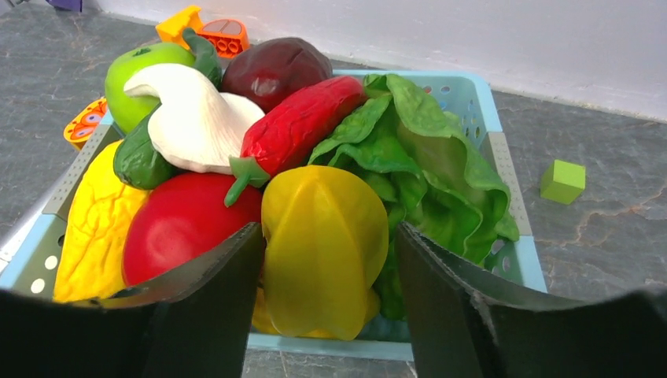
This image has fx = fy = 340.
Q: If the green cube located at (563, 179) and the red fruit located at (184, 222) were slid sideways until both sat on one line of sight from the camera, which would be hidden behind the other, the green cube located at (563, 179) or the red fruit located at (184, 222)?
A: the green cube
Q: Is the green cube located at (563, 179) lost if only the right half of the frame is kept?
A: no
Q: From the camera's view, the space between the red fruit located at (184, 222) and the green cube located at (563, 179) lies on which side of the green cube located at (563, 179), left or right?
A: left
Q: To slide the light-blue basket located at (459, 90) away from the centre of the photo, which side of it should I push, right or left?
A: left
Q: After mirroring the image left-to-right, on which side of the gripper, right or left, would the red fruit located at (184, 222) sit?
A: right
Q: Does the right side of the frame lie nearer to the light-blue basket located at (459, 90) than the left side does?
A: yes
